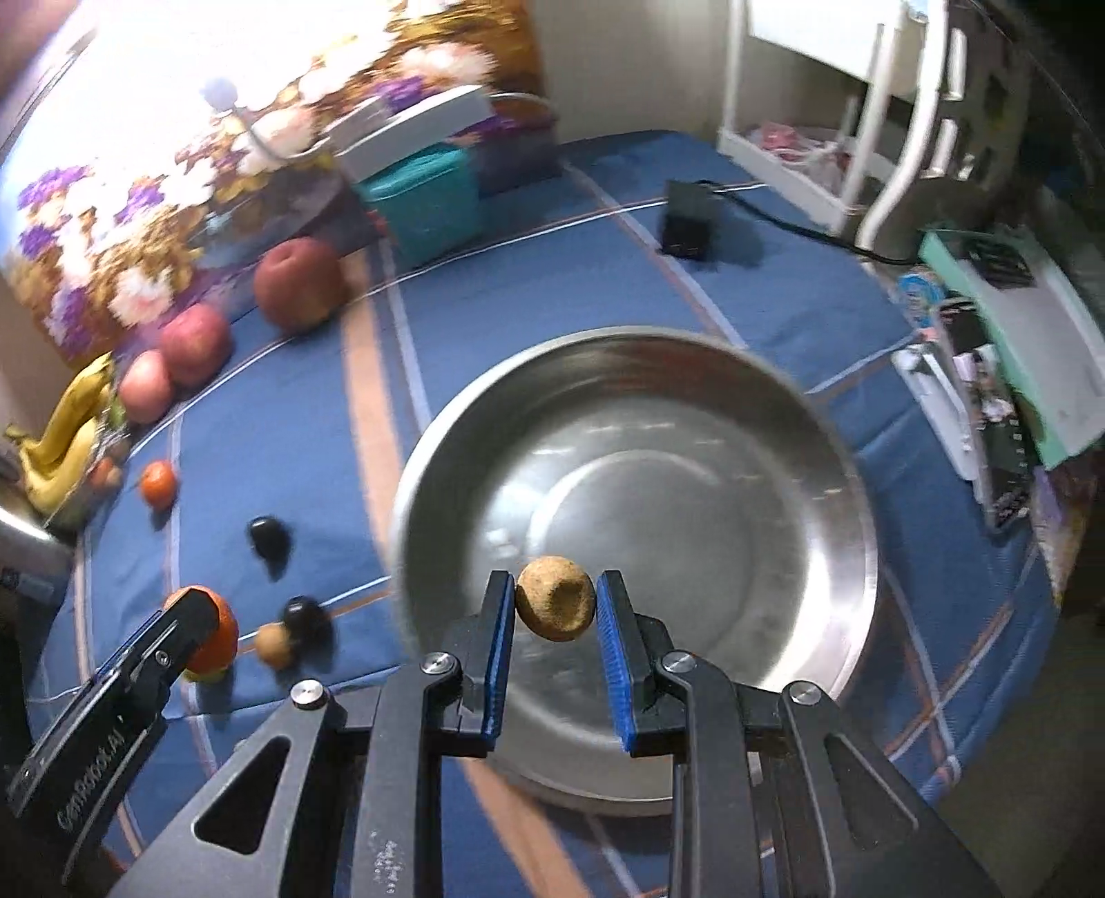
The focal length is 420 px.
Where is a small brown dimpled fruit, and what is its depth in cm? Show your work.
Pixel: (554, 593)
Opposite edges: (555, 556), (555, 640)
Apparent size = 640 - 556 = 84 px
Actual size ~ 2.5 cm
Distance from the camera = focal length * actual size / apparent size = 420 * 2.5 / 84 = 12.5 cm
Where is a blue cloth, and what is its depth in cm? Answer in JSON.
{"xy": [304, 432], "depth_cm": 25.1}
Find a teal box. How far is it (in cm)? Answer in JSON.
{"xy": [427, 197], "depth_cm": 25.5}
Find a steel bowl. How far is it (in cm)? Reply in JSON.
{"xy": [669, 459], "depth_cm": 22.2}
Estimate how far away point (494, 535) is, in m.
0.21
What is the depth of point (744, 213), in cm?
30.5
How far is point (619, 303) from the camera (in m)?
0.27
